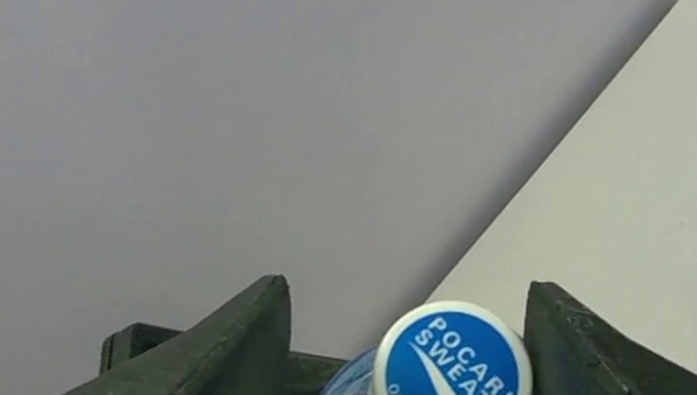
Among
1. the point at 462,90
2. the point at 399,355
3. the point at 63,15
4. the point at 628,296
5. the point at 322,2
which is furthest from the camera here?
the point at 462,90

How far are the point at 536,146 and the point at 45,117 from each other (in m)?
0.54

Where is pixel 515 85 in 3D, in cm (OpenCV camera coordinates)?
(18.7, -12.5, 78.9)

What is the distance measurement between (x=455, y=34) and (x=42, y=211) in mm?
410

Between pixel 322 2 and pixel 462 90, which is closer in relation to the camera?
pixel 322 2

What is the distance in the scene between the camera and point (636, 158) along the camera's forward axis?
77.1 cm

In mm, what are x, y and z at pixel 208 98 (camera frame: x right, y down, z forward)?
(-112, -80, 598)

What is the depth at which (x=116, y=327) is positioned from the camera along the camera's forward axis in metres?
0.62

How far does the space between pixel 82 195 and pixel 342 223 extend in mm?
249

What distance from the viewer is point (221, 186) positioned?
63.1cm

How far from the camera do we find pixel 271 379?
0.440 feet

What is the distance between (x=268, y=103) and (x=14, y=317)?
0.26 metres

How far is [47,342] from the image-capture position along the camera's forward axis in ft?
1.95

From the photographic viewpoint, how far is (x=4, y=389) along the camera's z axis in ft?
1.93

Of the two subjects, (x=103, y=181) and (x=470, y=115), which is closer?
(x=103, y=181)

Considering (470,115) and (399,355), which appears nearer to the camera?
(399,355)

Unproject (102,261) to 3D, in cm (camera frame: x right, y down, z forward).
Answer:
(-19.5, 5.1, 59.5)

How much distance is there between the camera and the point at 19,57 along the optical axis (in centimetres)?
51.4

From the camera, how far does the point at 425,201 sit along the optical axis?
772 millimetres

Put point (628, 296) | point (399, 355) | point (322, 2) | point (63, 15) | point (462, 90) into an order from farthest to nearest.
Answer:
1. point (462, 90)
2. point (628, 296)
3. point (322, 2)
4. point (63, 15)
5. point (399, 355)

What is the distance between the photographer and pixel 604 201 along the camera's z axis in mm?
758

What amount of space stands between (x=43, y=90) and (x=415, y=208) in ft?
1.25

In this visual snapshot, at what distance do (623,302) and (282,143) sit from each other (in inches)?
14.10
